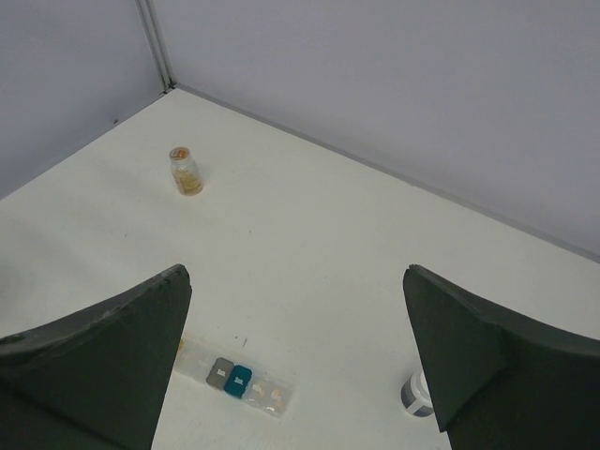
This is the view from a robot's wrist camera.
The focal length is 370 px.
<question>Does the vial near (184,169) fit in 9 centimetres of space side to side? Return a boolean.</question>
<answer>True</answer>
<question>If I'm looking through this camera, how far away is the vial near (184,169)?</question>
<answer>About 70.5 centimetres.</answer>
